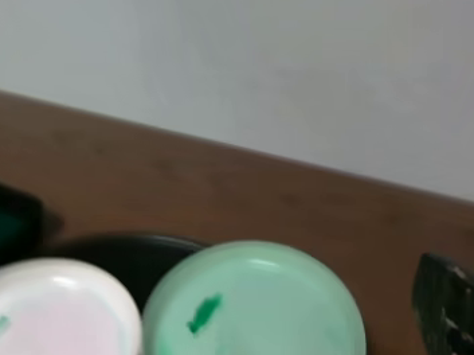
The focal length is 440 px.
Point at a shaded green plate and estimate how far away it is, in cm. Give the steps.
Pixel: (254, 315)
Endpoints: (147, 308), (357, 308)
Size in the image = 357 − 147 = 210 px
Physical size ≈ 18.6 cm
Distance from the camera = focal length × physical size ÷ size in the image = 440 × 18.6 ÷ 210 = 39.0 cm
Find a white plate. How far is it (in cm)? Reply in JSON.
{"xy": [61, 328], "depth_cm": 39.6}
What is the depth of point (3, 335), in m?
0.389
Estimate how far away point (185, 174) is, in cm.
63.9
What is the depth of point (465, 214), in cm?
56.2
